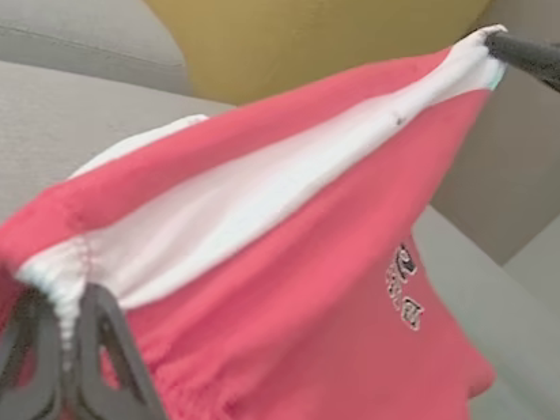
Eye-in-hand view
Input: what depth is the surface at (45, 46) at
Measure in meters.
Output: approx. 0.558 m
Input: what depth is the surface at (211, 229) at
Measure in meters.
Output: approx. 0.134 m
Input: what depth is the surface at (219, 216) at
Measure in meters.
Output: approx. 0.137 m
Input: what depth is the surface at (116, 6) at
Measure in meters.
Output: approx. 0.686 m
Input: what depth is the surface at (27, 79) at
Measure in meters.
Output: approx. 0.359 m
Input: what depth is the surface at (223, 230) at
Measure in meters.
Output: approx. 0.135 m
